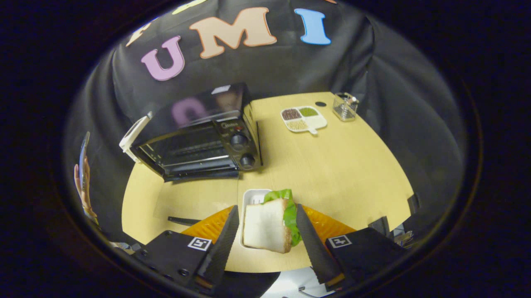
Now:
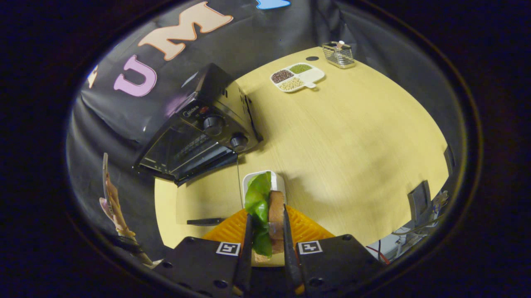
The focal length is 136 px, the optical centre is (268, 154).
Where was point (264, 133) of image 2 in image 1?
[265, 159]
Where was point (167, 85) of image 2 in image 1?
[184, 81]
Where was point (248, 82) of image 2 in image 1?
[259, 109]
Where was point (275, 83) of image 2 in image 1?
[284, 119]
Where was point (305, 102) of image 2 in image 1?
[304, 145]
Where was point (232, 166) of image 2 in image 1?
[230, 179]
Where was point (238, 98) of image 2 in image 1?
[252, 123]
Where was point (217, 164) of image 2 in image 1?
[215, 174]
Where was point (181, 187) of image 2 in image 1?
[167, 183]
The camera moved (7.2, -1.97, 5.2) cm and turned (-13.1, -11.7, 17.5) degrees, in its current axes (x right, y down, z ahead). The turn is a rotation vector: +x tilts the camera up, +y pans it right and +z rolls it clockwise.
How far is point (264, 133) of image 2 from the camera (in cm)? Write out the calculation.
Match in image 1: (265, 159)
Lens distortion: small
With the camera's turn undone = (265, 159) rotated by (13.1, 11.7, -17.5) degrees = (290, 124)
Disparity in x = 290 - 264 = 26 px
Pixels from centre = 290 - 268 = 22 px
Depth = (focal length * move right - pixels from centre * move ahead) / disparity = (136 * 7.2 - 22 * 5.2) / 26 = (979.2 - 114.4) / 26 = 864.8 / 26 = 33.3 cm
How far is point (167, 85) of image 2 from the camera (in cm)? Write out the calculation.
Match in image 1: (184, 81)
Lens distortion: too large to triangulate
Depth ≈ 47.6 cm
